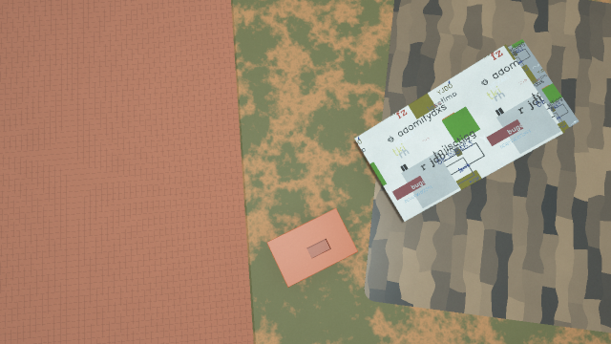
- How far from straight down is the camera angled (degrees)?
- 10°
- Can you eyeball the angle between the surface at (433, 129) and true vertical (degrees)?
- 71°
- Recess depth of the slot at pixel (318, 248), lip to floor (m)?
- 0.012 m
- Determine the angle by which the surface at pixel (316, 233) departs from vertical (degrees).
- 90°
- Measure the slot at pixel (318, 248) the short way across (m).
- 0.010 m
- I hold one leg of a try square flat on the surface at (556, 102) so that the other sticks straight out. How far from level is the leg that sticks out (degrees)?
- 90°
